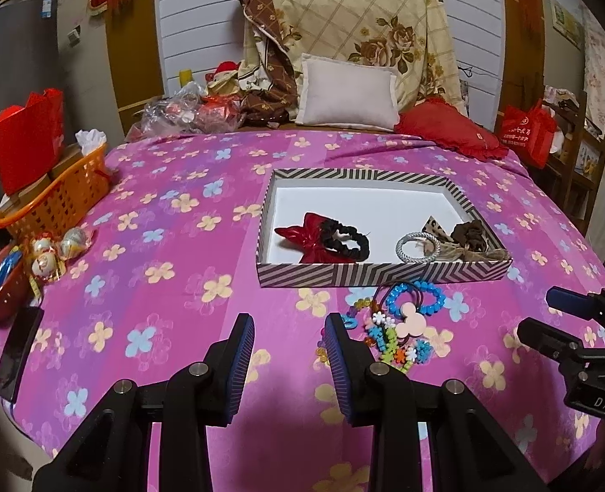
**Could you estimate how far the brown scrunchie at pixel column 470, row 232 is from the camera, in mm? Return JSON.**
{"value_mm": 289}

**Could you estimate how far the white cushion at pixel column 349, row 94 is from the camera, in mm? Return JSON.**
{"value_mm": 860}

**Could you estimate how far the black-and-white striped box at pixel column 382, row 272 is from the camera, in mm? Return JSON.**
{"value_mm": 257}

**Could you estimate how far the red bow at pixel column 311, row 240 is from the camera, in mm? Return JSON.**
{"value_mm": 299}

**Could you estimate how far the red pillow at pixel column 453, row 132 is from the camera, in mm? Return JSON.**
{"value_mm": 677}

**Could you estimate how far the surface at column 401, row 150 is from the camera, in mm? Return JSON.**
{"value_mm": 612}

